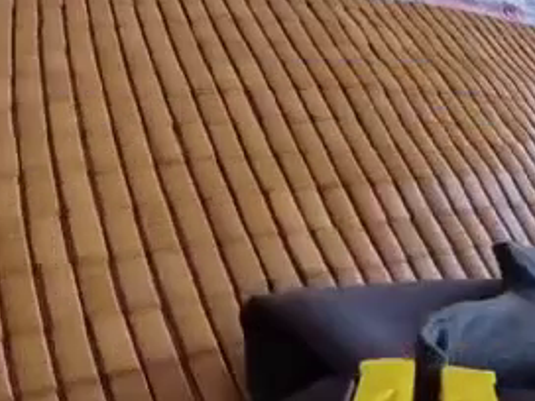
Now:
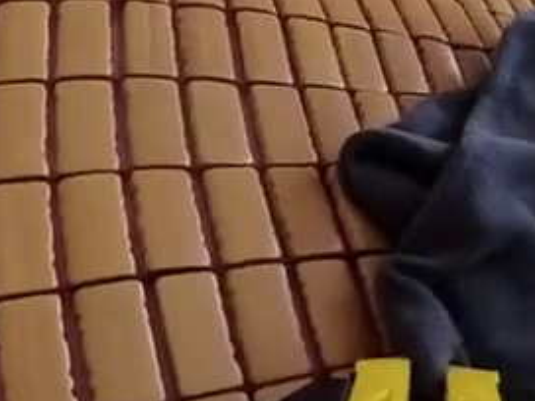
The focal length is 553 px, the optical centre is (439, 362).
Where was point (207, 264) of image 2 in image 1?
out of view
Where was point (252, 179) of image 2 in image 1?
out of view
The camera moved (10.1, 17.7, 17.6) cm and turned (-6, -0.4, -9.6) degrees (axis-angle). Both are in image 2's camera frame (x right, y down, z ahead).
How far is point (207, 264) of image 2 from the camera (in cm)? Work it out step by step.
Same point in image 1: out of view, so can't triangulate
Depth ≈ 16.5 cm
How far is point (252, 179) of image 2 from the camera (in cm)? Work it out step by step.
Same point in image 1: out of view, so can't triangulate
Depth ≈ 18.1 cm
